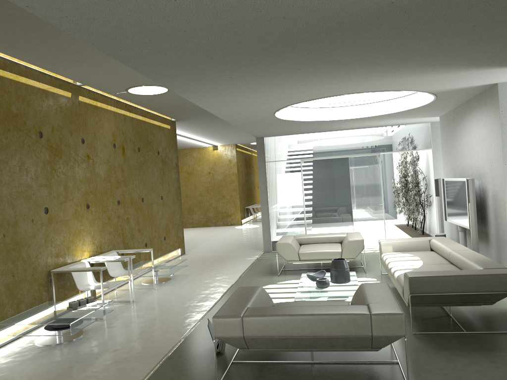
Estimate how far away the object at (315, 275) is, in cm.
609.5
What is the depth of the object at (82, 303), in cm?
519.0
